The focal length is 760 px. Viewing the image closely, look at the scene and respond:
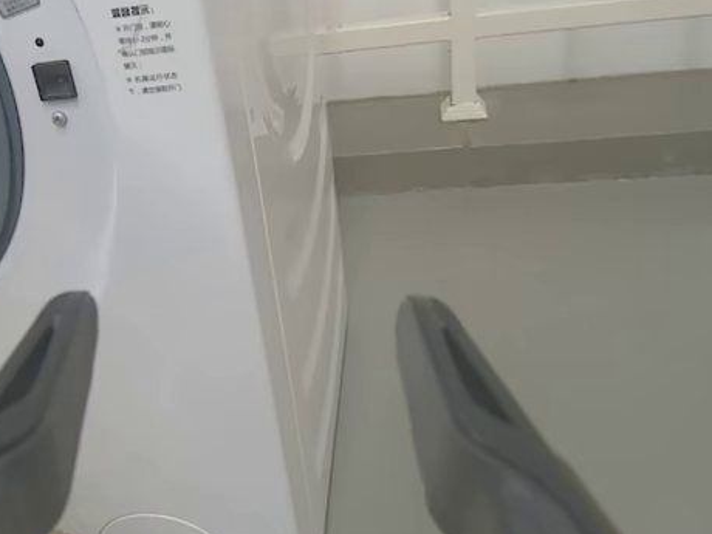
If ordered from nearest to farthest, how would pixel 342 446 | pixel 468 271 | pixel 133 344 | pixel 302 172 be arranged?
pixel 133 344 → pixel 302 172 → pixel 342 446 → pixel 468 271

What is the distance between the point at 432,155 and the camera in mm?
1106

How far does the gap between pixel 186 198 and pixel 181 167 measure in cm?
1.8

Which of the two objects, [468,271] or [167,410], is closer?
[167,410]

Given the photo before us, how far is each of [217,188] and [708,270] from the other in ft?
2.420

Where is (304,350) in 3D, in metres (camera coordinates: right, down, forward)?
(-0.041, 0.062, 0.570)

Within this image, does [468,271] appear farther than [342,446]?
Yes

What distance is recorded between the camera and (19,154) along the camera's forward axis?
1.315 ft

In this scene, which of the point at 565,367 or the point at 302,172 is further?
the point at 565,367

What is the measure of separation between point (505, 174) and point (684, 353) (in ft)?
1.270

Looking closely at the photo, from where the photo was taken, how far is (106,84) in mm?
355

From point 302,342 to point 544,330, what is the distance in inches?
15.73

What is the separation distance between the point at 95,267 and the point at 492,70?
3.012 ft

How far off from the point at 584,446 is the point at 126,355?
17.64 inches

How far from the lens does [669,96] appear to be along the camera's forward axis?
117.7 centimetres

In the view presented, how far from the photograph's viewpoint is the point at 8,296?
45.6cm

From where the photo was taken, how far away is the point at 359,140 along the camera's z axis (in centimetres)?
113.9

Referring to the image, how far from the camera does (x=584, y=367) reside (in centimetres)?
82.0

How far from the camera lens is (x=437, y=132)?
1141 mm

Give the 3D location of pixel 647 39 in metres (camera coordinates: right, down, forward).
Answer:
(0.433, -0.345, 1.195)

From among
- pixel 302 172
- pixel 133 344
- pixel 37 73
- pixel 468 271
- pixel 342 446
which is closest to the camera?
pixel 37 73

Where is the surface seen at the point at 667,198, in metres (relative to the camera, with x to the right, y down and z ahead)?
(0.409, -0.094, 1.090)

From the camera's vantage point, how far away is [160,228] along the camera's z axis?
0.401m
